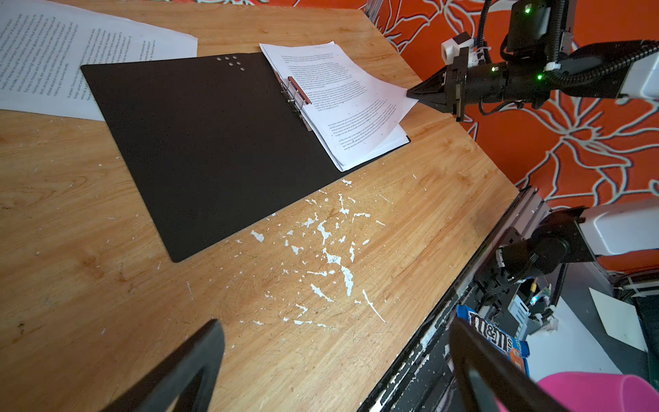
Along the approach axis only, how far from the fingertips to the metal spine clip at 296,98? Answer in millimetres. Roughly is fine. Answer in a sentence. Only counting the approach direction, the metal spine clip at 296,98 is forward of the fingertip plane by 411 millimetres.
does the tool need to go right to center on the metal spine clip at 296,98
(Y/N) N
